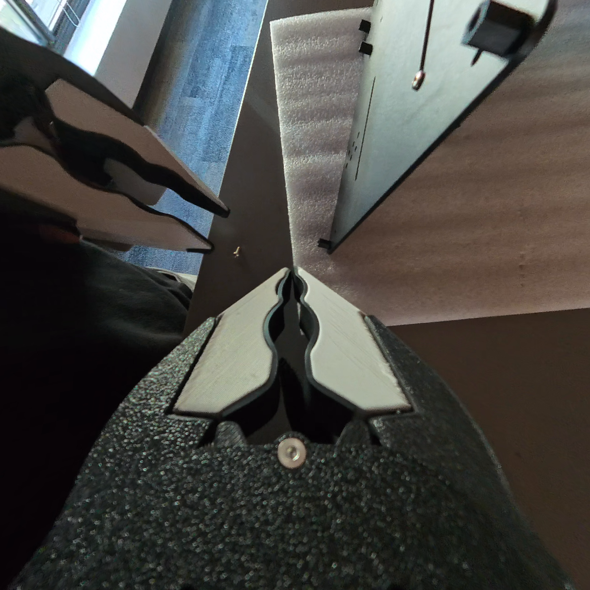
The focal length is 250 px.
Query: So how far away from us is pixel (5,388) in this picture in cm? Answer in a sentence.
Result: I'd estimate 11.3 cm.
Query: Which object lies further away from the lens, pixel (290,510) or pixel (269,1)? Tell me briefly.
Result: Farther: pixel (269,1)
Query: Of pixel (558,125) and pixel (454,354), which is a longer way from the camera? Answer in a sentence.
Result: Pixel (558,125) is the more distant one.
